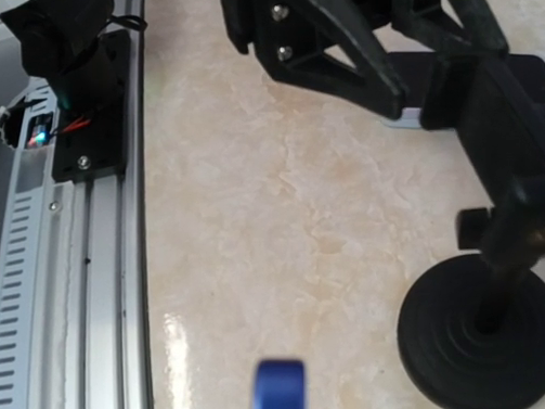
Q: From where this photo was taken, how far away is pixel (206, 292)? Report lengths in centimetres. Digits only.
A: 40.3
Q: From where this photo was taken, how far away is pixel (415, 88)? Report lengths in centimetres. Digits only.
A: 44.7
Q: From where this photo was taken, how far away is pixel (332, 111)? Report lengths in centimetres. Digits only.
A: 48.1
